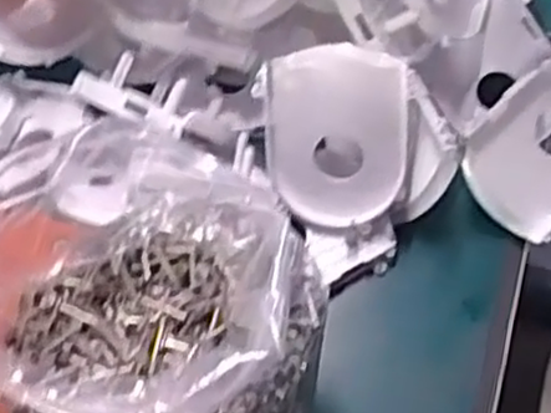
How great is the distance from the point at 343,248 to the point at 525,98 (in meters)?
0.115

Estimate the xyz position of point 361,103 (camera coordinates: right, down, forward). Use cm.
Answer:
(4.0, -4.7, 40.0)

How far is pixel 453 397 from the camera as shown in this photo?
0.405 meters

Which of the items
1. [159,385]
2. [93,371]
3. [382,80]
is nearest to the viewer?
[159,385]

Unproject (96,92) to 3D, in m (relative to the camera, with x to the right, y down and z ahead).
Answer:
(-0.082, -0.052, 0.408)

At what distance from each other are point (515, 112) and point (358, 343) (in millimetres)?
135

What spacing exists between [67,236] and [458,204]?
191 millimetres

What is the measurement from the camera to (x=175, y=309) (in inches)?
12.64

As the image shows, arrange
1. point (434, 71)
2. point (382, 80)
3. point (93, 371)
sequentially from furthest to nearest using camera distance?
1. point (434, 71)
2. point (382, 80)
3. point (93, 371)

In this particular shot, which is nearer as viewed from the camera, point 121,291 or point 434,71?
point 121,291

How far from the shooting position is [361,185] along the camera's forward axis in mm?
413

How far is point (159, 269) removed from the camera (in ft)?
1.078

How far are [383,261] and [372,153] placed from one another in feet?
0.178

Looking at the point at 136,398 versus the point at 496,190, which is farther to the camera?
the point at 496,190

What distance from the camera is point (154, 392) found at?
0.277m

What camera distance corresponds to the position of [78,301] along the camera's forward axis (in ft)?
1.057

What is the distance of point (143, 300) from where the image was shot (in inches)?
12.71

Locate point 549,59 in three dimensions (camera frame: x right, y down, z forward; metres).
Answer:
(0.138, -0.074, 0.433)

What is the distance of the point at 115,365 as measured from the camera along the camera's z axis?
1.026 ft

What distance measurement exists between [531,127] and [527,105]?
12 mm

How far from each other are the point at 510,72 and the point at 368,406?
0.184 m

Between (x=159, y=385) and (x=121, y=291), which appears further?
(x=121, y=291)

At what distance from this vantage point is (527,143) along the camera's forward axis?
0.425 m
